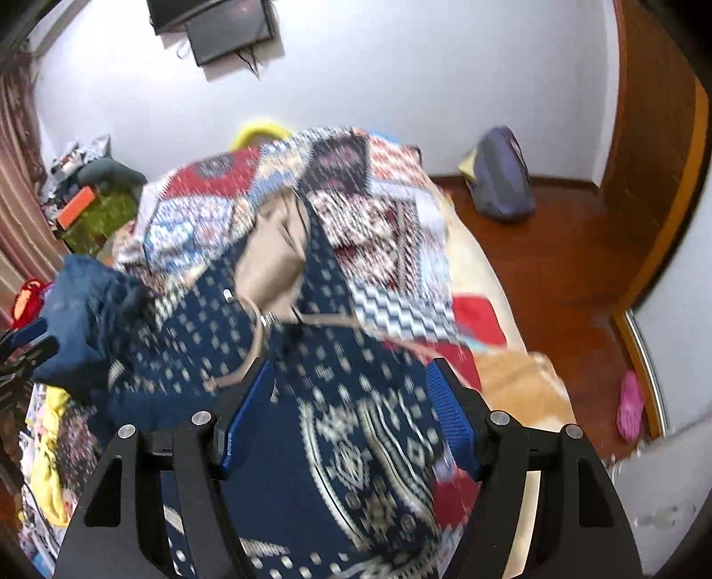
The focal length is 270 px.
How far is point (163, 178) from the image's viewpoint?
1.880ft

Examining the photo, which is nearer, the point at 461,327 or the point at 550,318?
the point at 461,327

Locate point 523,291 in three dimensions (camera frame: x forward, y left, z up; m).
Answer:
(0.888, -0.666, 0.011)

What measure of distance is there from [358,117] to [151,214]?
1.02 meters

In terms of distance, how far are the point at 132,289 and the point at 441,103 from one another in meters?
1.38

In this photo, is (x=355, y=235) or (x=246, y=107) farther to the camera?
(x=246, y=107)

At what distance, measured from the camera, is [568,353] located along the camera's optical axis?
27.47 inches

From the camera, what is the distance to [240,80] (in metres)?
0.93

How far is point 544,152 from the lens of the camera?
111.4cm

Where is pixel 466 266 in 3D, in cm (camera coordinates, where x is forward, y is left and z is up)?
(41.5, -19.3, 4.7)

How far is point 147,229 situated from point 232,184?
0.23 meters

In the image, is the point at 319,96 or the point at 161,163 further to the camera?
the point at 161,163

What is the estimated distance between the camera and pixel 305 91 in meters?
1.00

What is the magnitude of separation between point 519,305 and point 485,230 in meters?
0.41

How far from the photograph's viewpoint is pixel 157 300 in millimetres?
425

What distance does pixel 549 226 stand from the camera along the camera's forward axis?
3.502 ft

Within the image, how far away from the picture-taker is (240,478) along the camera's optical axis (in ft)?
0.66
